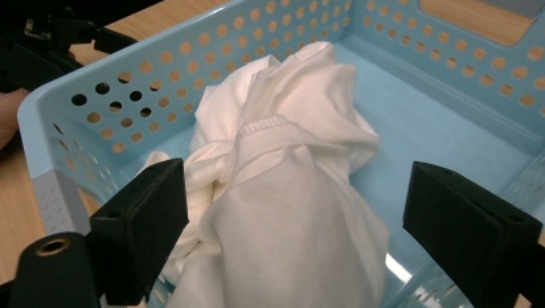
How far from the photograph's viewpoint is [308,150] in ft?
0.429

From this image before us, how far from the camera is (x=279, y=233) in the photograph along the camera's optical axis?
10.4cm

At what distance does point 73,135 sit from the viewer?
0.174 m

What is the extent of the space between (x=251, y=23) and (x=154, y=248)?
18.9 centimetres

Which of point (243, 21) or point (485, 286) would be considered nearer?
point (485, 286)

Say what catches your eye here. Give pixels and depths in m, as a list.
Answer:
- white garment (287, 196): 0.109 m
- basket wall (154, 77): 0.195 m

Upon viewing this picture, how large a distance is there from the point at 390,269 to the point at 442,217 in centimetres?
10.6

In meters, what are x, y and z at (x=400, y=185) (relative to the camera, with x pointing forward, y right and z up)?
(0.201, 0.089, -0.022)

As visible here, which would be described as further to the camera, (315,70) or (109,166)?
(109,166)

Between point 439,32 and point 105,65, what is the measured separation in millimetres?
249

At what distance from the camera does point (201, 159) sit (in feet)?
0.543

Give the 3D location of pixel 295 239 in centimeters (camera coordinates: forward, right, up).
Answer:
(10.4, 0.8, -3.1)

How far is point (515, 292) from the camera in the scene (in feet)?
0.218

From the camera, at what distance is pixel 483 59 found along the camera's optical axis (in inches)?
8.60

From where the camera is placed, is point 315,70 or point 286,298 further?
point 315,70

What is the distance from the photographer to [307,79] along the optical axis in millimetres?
170

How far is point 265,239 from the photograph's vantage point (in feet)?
0.337

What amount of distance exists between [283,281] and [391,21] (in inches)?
9.93
